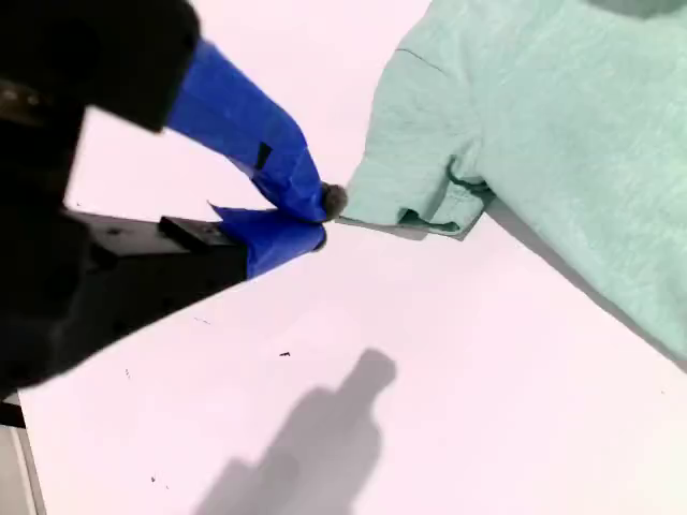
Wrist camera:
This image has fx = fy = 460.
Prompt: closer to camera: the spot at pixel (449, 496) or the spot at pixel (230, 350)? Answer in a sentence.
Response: Measured from the camera, the closer of the spot at pixel (449, 496) and the spot at pixel (230, 350) is the spot at pixel (449, 496).

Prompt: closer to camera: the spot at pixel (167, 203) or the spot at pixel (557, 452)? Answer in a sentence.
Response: Measured from the camera, the closer of the spot at pixel (167, 203) and the spot at pixel (557, 452) is the spot at pixel (557, 452).

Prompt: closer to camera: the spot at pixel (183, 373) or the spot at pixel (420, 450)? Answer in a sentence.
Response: Measured from the camera, the closer of the spot at pixel (183, 373) and the spot at pixel (420, 450) is the spot at pixel (420, 450).

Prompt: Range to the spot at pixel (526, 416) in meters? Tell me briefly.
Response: The depth of the spot at pixel (526, 416) is 0.136 m.

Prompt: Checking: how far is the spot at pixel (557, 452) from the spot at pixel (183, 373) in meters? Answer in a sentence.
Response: Measured in 3D, the distance from the spot at pixel (557, 452) to the spot at pixel (183, 373) is 0.162 m.

